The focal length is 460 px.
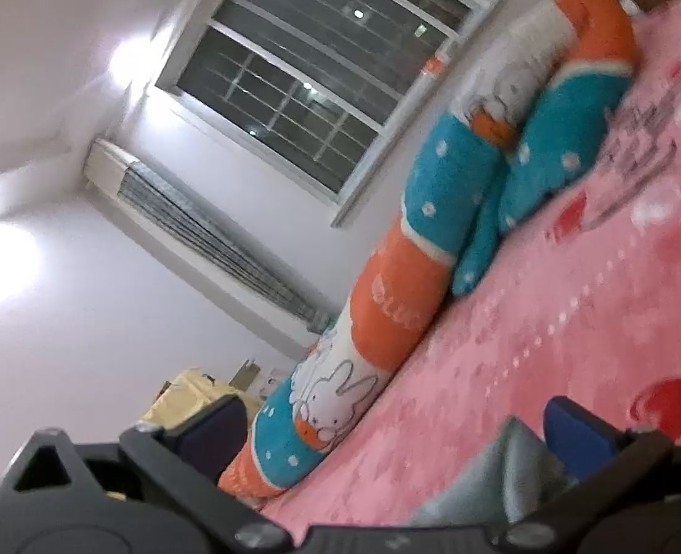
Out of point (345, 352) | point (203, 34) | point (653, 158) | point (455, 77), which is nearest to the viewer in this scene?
point (653, 158)

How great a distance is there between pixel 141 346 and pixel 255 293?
2.311 feet

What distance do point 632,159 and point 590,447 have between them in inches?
19.06

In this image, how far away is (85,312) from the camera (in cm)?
197.4

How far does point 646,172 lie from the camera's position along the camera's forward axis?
0.396 meters

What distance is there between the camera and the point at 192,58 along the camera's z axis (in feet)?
7.756

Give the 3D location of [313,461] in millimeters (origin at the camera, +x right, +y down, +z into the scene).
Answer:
(-71, 418, 986)

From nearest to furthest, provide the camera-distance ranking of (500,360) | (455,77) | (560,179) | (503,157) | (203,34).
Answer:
1. (500,360)
2. (560,179)
3. (503,157)
4. (455,77)
5. (203,34)

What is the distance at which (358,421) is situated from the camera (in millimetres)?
915

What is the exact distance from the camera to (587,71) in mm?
577

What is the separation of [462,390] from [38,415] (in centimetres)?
169.3

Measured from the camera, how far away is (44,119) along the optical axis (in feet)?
6.321

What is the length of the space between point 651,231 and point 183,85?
2662 millimetres

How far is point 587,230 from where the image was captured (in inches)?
18.15

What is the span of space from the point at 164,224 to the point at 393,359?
2.012 meters

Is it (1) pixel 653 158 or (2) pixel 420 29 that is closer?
(1) pixel 653 158

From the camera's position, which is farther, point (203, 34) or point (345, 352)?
point (203, 34)

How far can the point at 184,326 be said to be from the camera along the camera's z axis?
2286 mm

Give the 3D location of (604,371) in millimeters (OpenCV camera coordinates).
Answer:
(205, 75, 310)

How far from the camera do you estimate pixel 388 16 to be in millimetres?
2041

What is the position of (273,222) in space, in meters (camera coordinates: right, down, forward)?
(-0.370, -0.294, 2.465)

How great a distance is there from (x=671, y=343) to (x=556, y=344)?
0.151 metres

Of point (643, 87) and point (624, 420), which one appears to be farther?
point (643, 87)
